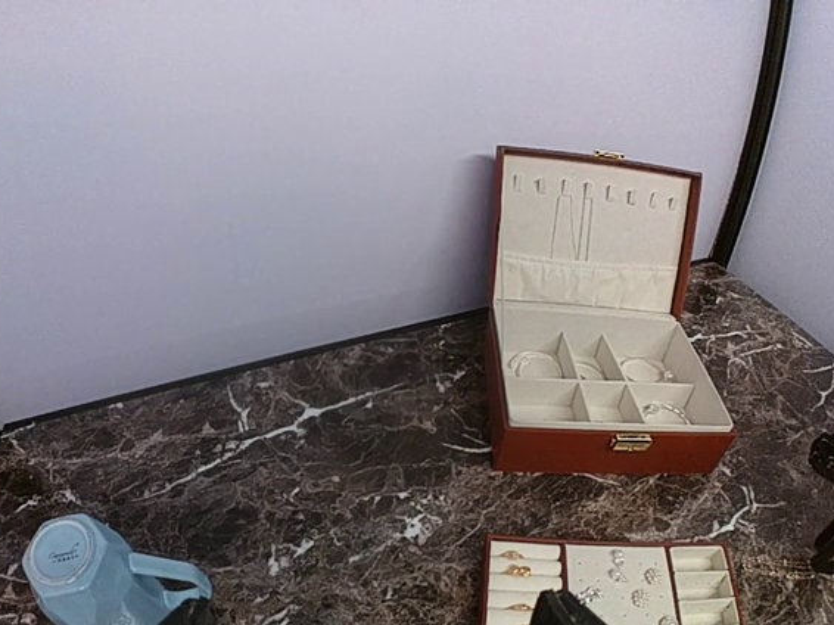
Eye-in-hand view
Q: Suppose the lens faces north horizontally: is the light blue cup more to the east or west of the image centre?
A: west
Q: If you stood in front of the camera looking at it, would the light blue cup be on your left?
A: no
